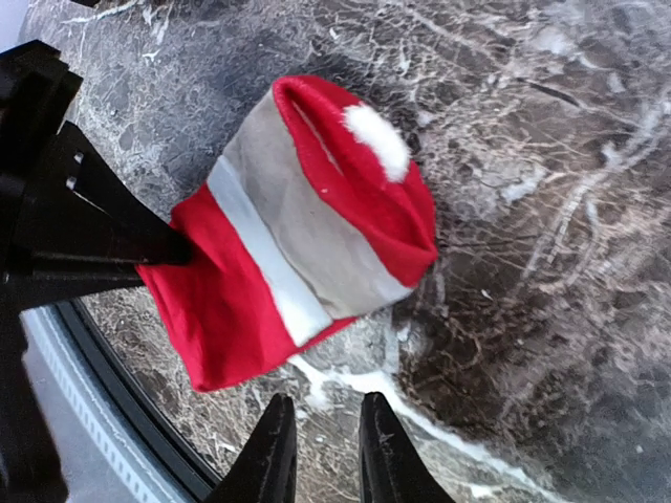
Prompt: From where this photo was taken, how far away is point (241, 279) in mm?
Response: 130

Prompt: Which is further into the scene, point (339, 82) or point (253, 463)?
Response: point (339, 82)

Prompt: For this image, is point (147, 292) less than 280 mm away from the camera? True or false?
Response: true

Prompt: How much distance separates the camera from point (488, 224) in mm?
Response: 102

Prompt: Which of point (604, 215) or point (355, 91) is the shorter distance from the camera?
Response: point (604, 215)

Prompt: How long would a straight line from point (604, 215) to point (147, 292) be in mm?
Response: 208

